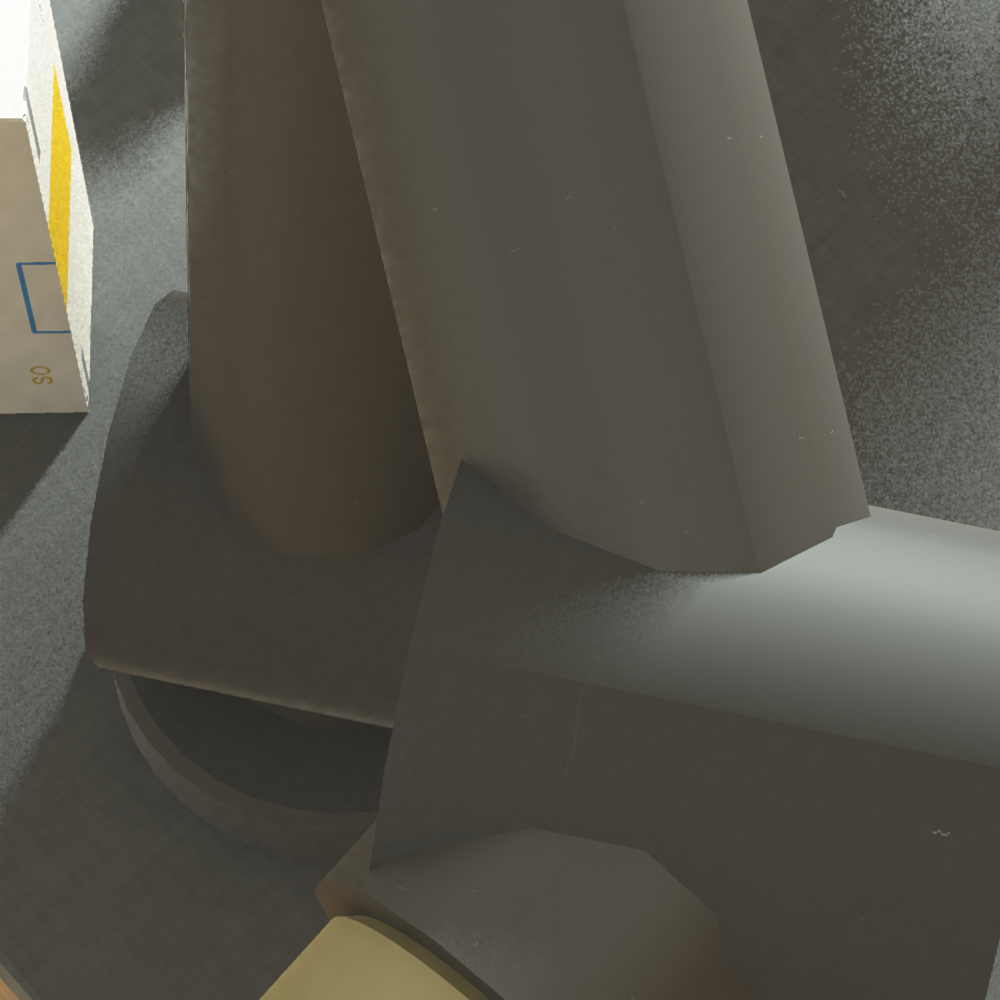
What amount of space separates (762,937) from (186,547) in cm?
32.8

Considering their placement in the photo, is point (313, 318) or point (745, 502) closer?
point (745, 502)

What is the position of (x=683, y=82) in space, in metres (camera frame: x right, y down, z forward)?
(0.034, -0.076, 0.682)

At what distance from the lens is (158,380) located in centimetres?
97.0

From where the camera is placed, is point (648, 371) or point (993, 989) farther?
point (993, 989)

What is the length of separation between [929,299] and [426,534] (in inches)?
9.76

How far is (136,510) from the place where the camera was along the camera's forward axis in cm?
96.3

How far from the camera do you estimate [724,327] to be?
67.9 centimetres

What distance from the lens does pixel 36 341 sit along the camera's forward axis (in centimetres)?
107.9

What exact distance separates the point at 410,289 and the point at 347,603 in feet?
0.89

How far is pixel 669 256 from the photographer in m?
0.68

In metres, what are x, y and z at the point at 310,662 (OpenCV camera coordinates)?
(-0.050, 0.042, 0.974)

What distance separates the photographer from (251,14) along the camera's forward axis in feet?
2.67

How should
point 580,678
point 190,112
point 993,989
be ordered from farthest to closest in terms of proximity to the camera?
point 993,989 > point 190,112 > point 580,678

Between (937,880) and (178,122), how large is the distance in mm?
568

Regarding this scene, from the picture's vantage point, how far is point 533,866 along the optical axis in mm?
663

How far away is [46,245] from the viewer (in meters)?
1.03

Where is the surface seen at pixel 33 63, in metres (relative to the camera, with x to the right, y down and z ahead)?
(-0.124, -0.116, 0.987)

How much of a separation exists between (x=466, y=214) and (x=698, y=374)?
5.2 centimetres

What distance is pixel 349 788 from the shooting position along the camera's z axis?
1.04 metres

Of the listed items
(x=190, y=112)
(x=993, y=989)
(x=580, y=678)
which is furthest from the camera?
(x=993, y=989)

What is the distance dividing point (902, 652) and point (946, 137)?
522 millimetres
